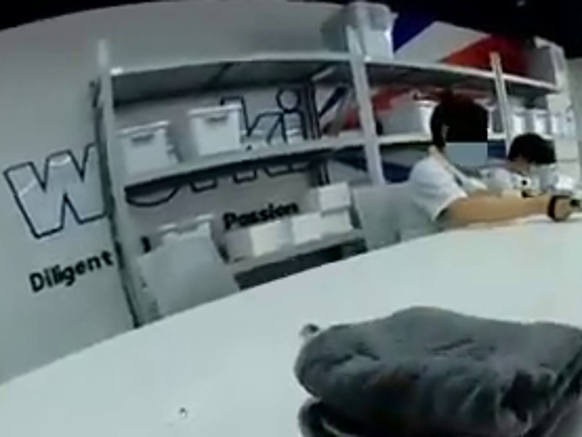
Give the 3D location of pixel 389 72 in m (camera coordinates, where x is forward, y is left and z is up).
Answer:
(3.037, -0.639, 1.074)

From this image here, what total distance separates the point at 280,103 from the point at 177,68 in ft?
3.06

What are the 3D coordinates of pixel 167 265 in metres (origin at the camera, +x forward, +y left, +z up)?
(1.565, 0.453, -0.148)

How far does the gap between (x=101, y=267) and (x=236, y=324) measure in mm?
1838

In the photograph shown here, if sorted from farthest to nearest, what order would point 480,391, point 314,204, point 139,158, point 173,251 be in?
point 314,204, point 139,158, point 173,251, point 480,391

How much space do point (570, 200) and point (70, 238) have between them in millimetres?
2428

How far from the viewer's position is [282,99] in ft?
9.77

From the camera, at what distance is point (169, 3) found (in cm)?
274.1

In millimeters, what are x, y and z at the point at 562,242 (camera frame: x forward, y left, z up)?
(935, -651, -33)

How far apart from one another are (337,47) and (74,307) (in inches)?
90.80

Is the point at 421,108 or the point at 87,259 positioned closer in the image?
the point at 87,259

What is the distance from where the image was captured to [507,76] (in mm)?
3586

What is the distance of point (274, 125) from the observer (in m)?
2.94

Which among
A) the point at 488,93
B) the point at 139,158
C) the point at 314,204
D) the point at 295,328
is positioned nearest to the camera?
the point at 295,328

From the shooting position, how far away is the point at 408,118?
3095mm

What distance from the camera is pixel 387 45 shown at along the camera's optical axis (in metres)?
2.92

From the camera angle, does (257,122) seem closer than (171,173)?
No

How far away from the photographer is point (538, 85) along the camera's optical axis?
12.839 feet

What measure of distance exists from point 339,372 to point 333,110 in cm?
300.4

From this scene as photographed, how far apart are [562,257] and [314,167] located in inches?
90.62

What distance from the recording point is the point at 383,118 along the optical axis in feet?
10.60

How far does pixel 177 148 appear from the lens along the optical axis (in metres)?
2.28
